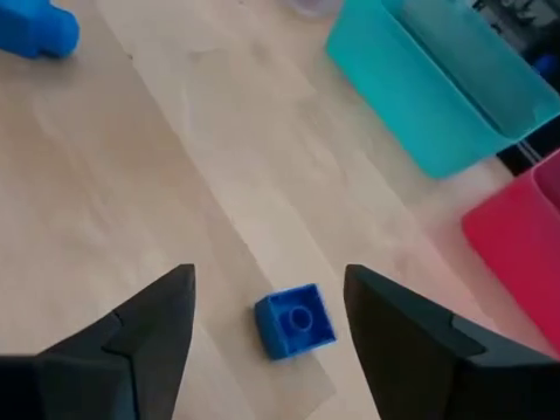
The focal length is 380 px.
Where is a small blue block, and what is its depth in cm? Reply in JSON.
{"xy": [295, 326], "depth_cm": 19.5}
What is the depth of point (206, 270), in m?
0.22
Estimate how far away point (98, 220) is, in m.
0.21
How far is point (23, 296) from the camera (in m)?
0.18
